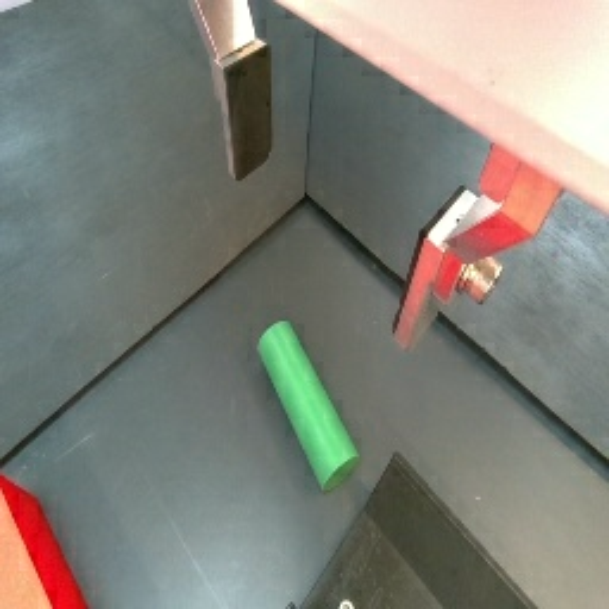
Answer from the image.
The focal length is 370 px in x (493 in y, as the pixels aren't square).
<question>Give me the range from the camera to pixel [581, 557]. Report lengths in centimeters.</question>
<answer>25.4 centimeters.</answer>
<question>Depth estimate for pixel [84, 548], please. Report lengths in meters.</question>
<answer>0.257 meters.</answer>
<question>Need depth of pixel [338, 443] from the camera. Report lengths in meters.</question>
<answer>0.260 meters.</answer>
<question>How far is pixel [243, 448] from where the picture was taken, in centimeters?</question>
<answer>29.0 centimeters.</answer>
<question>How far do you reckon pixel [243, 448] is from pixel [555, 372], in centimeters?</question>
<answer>25.0 centimeters.</answer>
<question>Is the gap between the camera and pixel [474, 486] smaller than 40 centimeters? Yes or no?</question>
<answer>Yes.</answer>
